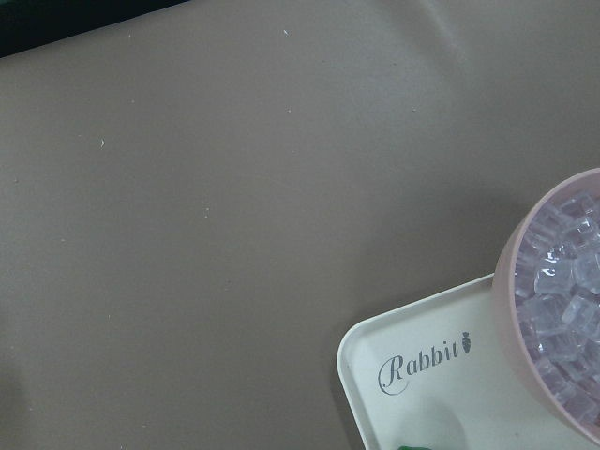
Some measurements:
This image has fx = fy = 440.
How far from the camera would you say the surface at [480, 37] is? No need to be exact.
47 cm.

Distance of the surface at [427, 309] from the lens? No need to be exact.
37 cm.

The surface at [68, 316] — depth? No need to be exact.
36 cm.

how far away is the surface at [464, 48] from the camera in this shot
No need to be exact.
46 cm.

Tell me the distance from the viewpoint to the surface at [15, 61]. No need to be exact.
44 cm.

